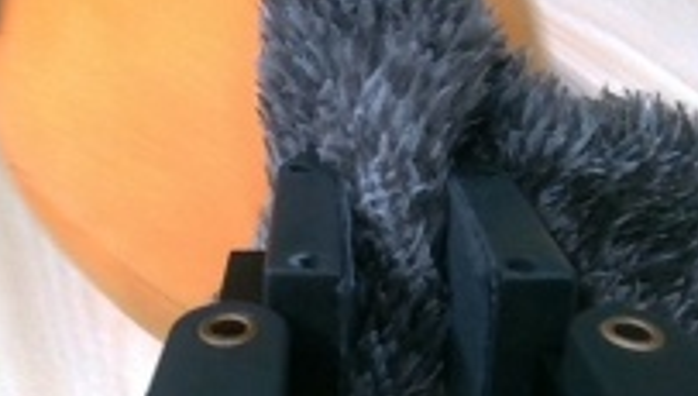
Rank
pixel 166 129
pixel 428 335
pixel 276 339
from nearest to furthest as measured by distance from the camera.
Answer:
pixel 276 339 < pixel 428 335 < pixel 166 129

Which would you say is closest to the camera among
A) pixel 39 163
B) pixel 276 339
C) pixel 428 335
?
pixel 276 339

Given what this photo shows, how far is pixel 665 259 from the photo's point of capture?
9.9 cm

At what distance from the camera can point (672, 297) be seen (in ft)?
0.33

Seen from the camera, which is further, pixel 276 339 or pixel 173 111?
pixel 173 111

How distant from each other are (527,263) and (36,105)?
0.10 metres

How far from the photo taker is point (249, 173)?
103mm

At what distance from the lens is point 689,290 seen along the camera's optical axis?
0.10 m

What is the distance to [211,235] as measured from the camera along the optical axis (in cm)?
10.3

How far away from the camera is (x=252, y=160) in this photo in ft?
0.34

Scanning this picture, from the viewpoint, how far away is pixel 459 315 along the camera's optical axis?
0.08 meters

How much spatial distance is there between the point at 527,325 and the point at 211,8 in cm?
7.1

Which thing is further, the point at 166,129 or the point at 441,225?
the point at 166,129

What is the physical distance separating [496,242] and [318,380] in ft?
0.07

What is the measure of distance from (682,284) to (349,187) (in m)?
0.05

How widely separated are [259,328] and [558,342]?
0.03m

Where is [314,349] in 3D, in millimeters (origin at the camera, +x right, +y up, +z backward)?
(-3, -14, -71)

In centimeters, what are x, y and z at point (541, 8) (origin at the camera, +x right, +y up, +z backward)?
(5.9, 5.8, -23.0)

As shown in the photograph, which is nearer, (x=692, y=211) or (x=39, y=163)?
(x=692, y=211)

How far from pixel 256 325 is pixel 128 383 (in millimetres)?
147

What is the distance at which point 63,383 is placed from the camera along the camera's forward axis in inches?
8.01

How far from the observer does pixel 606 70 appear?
210mm

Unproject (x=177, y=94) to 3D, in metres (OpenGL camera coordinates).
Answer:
(-0.027, 0.016, -0.114)
